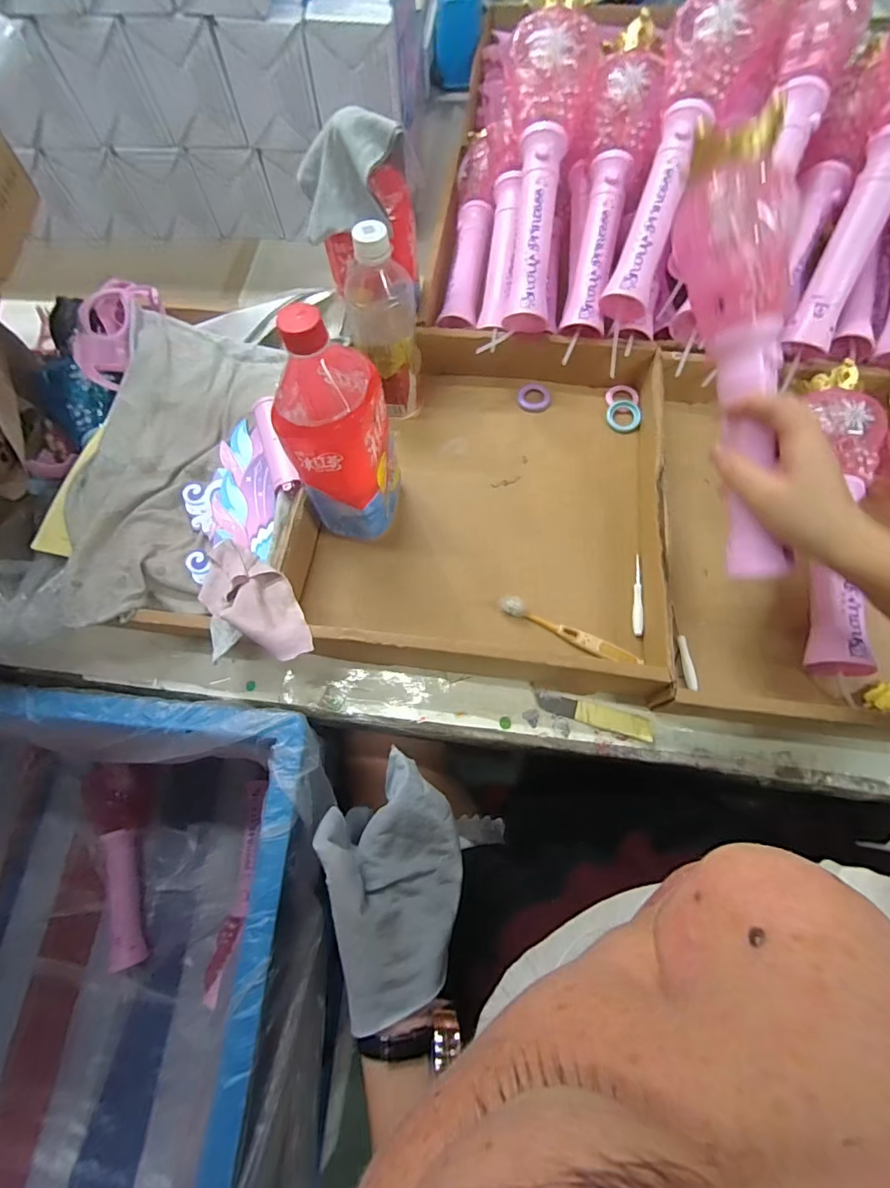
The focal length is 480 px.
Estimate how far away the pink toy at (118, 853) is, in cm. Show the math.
Edges: (116, 763), (116, 972)
True size parallel to the image plane: about 31.1 cm
Apparent size = 972 - 763 = 209 px
Distance = focal length * true size / apparent size = 480 * 31.1 / 209 = 71.4 cm
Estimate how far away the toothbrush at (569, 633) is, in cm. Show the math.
Edges: (500, 600), (638, 665)
True size parallel to the image plane: about 14.2 cm
Apparent size = sqrt((638 - 500)^2 + (665 - 600)^2) = 153 px
Distance = focal length * true size / apparent size = 480 * 14.2 / 153 = 44.5 cm
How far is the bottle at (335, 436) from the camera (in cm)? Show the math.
Edges: (305, 302), (353, 538)
True size parallel to the image plane: about 20.4 cm
Apparent size = sqrt((353 - 305)^2 + (538 - 302)^2) = 241 px
Distance = focal length * true size / apparent size = 480 * 20.4 / 241 = 40.6 cm
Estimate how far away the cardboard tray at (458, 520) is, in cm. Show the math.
Edges: (280, 550), (664, 550)
True size parallel to the image plane: about 39.3 cm
Apparent size = 664 - 280 = 384 px
Distance = focal length * true size / apparent size = 480 * 39.3 / 384 = 49.1 cm
